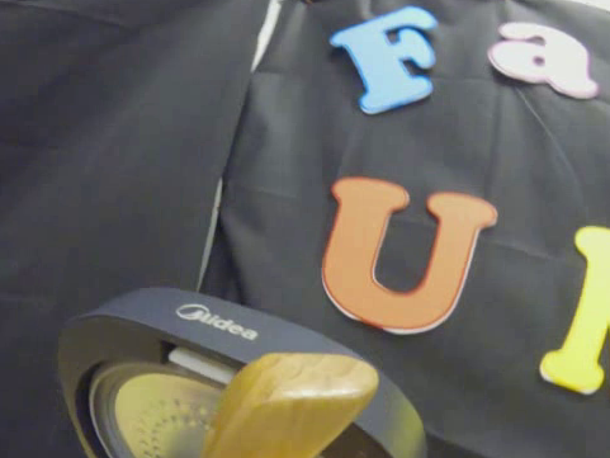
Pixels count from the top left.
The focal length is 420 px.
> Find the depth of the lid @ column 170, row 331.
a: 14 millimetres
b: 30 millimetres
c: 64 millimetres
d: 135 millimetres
d
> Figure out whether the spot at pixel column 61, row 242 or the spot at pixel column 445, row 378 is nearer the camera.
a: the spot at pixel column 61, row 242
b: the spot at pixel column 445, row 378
b
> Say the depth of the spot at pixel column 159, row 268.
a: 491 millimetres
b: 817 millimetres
b
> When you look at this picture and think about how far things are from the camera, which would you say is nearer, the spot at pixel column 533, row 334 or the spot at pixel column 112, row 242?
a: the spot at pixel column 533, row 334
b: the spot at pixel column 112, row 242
a
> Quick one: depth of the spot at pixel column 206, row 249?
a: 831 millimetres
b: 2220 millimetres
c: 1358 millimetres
a
